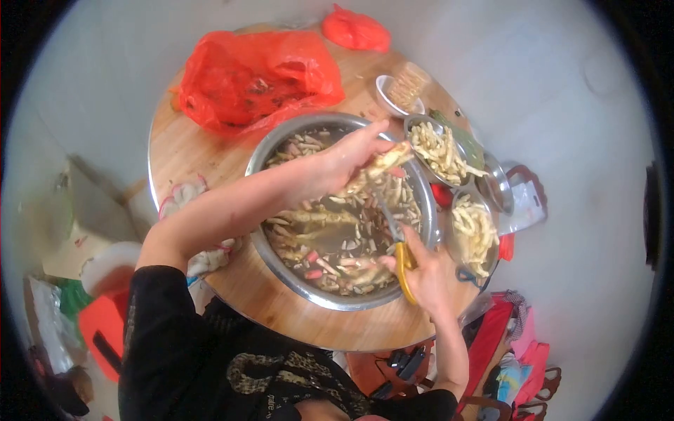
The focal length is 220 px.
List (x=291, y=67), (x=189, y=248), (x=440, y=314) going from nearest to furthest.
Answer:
(x=189, y=248) < (x=440, y=314) < (x=291, y=67)

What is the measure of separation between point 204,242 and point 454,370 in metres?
0.459

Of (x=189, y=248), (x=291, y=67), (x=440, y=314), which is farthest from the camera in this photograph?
(x=291, y=67)

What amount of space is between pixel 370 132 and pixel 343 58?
1.977 ft

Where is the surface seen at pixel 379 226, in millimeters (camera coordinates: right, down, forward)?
(90, 21, 386)

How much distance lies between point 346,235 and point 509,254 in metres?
1.180

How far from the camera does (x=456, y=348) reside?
276mm

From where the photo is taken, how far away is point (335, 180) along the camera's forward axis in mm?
279

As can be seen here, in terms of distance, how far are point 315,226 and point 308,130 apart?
184mm

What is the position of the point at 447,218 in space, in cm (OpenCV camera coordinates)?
(35.8, 1.0, 59.2)

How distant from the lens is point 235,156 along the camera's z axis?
0.424 m

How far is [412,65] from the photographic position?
51.5cm

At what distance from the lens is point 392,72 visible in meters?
0.743

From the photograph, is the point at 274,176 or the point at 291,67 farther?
the point at 291,67

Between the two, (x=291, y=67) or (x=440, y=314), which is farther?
(x=291, y=67)

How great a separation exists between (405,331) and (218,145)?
1.992 feet

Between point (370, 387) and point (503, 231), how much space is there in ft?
3.351

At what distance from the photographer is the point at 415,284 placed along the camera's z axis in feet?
0.960

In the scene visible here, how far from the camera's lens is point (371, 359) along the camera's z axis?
681 mm

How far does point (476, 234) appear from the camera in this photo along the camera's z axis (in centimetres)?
48.2

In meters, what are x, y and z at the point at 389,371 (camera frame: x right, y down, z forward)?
(0.241, 0.637, 0.682)

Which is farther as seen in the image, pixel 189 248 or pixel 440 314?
pixel 440 314

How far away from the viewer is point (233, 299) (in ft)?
1.169
